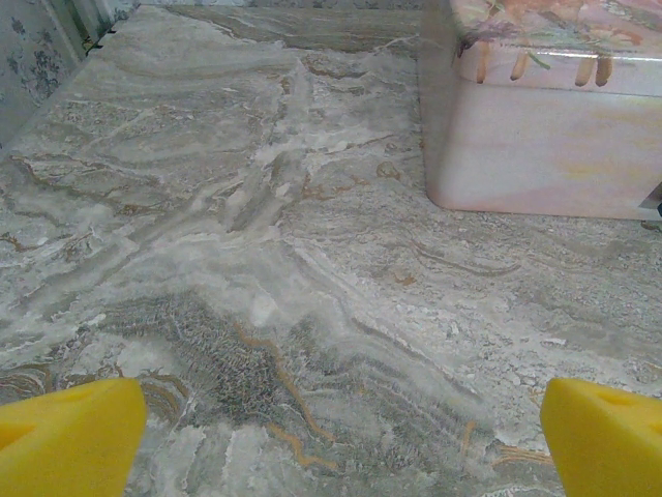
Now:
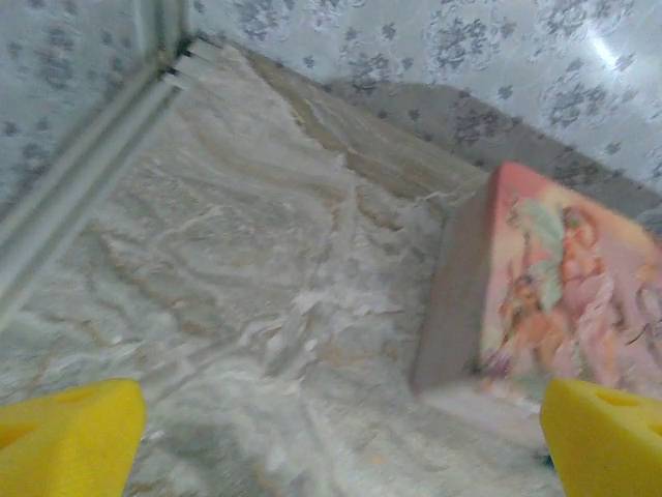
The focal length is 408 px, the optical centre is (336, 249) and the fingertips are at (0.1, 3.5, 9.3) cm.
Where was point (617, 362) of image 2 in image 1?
out of view
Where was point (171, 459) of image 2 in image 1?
[119, 339]
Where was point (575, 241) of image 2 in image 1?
out of view
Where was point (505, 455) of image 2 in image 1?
[598, 235]
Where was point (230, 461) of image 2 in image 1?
[199, 326]
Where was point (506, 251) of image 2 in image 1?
out of view
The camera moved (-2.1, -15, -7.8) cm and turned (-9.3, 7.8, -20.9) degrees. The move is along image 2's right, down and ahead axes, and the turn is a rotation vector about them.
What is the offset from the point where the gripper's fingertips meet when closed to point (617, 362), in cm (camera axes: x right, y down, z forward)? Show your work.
Match in image 1: out of view, so can't triangulate
Depth ≈ 25.6 cm
Right of the camera ≈ 17.9 cm
Down from the camera ≈ 7.3 cm
Offset = (right, down, depth) - fingertips = (17.9, 7.3, 25.6) - (0.1, 3.5, 9.3) = (17.8, 3.8, 16.3) cm
Between the fingers? no
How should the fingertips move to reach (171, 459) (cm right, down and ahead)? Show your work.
Match in image 1: (119, 339)
Lens distortion: small
Corrected for the turn = (119, 339) rotated by (9.3, -7.8, 20.9) degrees = (37, 178)
Disparity in y = 178 - 459 = -281 px
Pixels from centre = 178 - 249 = -71 px
Depth = (focal length · move down - pixels from centre · move ahead) / disparity = (408 · (-15) - (-71) · (-7.8)) / (-281) = (-6120 - 553.8) / (-281) = -6673.8 / (-281) = 23.8 cm
Right of the camera ≈ -9.7 cm
Down from the camera ≈ 12.5 cm
Offset = (right, down, depth) - fingertips = (-9.7, 12.5, 23.8) - (0.1, 3.5, 9.3) = (-9.8, 9.0, 14.5) cm
Between the fingers? no
